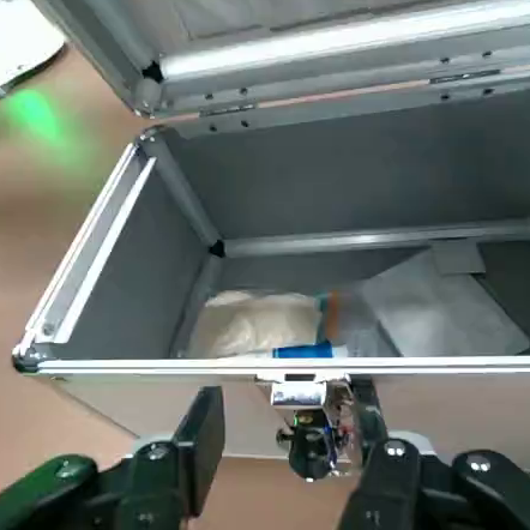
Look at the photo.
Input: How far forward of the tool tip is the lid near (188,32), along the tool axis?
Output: Around 129 mm forward.
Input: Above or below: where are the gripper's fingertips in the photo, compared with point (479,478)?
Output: In the photo, the gripper's fingertips are above point (479,478).
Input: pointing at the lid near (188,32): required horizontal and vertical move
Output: You'd go 64 mm to the left and 162 mm up.
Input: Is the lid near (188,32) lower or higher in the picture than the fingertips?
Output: In the picture, the lid near (188,32) appears higher than the fingertips.
